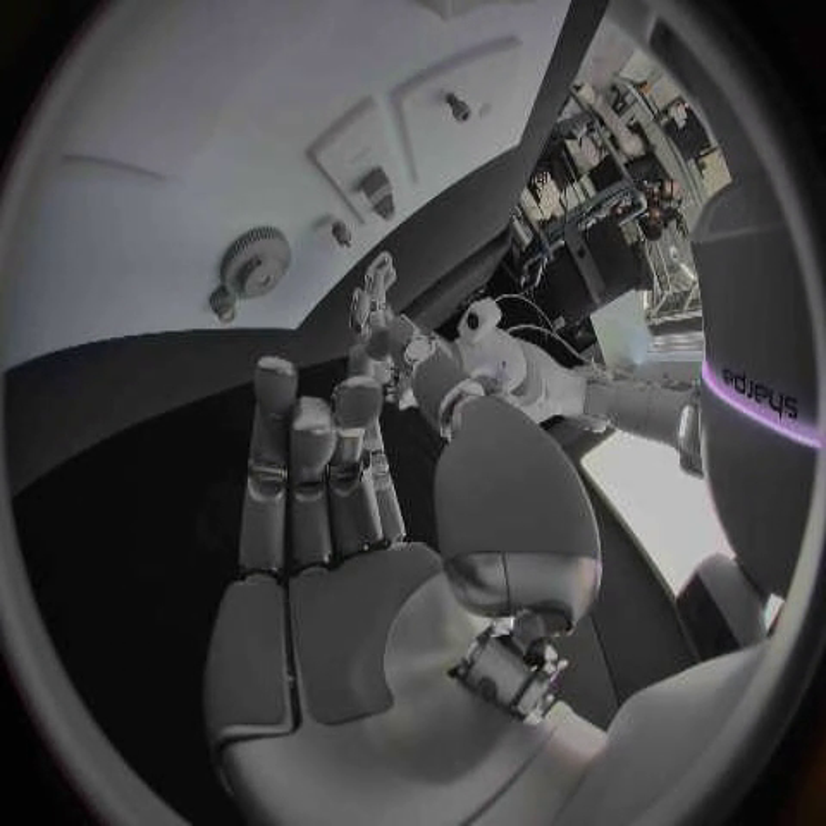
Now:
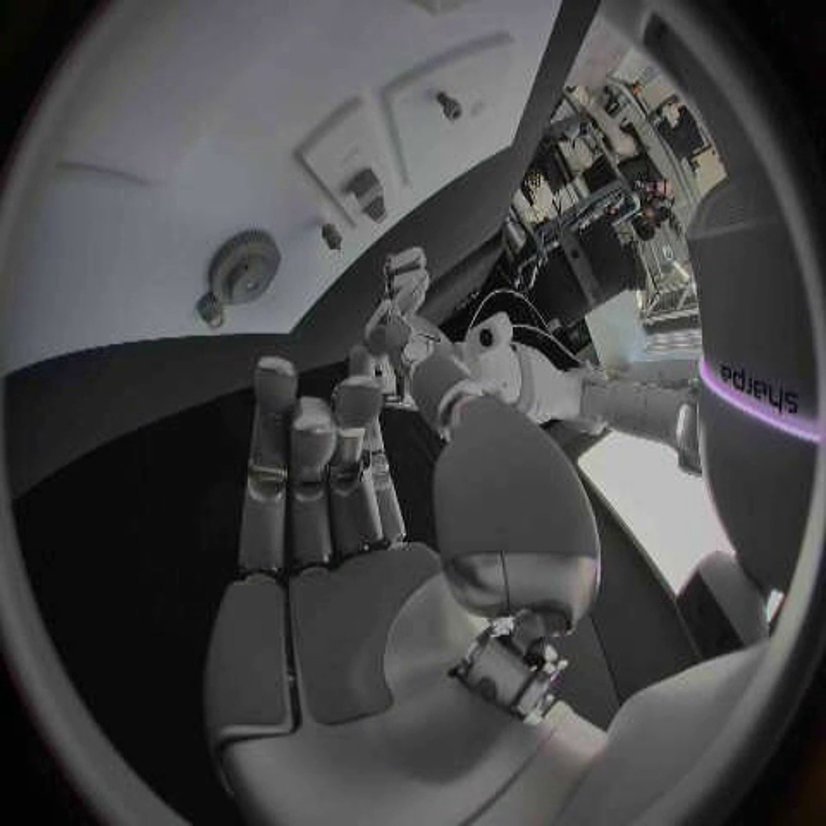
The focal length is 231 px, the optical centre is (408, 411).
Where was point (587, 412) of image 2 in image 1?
[591, 410]
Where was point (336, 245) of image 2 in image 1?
[346, 241]
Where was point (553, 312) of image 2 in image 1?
[558, 310]
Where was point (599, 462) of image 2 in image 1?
[602, 461]
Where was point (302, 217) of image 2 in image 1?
[312, 215]
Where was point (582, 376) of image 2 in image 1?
[586, 374]
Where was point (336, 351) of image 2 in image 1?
[342, 347]
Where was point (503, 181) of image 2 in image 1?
[509, 180]
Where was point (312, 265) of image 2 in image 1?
[322, 261]
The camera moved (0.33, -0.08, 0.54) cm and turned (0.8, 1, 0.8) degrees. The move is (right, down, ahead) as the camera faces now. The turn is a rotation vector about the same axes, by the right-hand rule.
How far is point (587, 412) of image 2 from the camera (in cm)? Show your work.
Match in image 1: (591, 410)
Lens distortion: too large to triangulate
Estimated depth ~ 38.5 cm
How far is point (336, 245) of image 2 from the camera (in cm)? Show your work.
Match in image 1: (346, 241)
Lens distortion: too large to triangulate
Estimated depth ~ 17.9 cm
